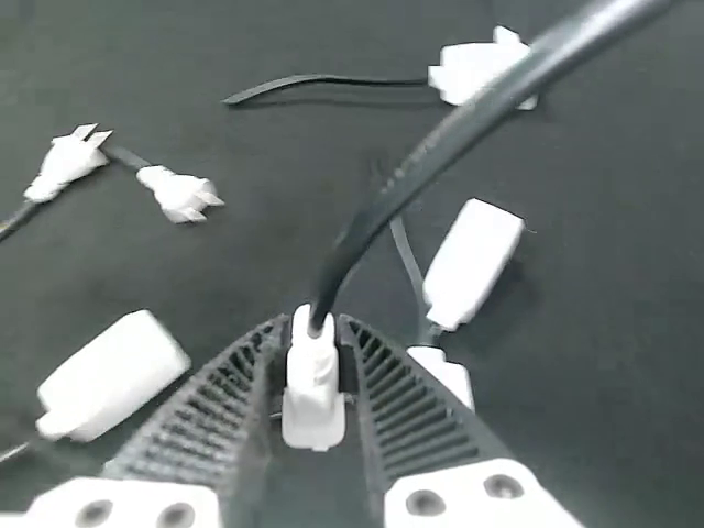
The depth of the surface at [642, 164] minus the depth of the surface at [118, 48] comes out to -8.5 cm.
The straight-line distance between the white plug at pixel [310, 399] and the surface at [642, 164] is 23.1 cm.
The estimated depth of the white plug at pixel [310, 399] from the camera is 11.7 cm.
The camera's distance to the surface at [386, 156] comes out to 27.5 cm.
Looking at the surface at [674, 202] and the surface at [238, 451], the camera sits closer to the surface at [238, 451].
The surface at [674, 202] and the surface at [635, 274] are 4.9 cm apart.
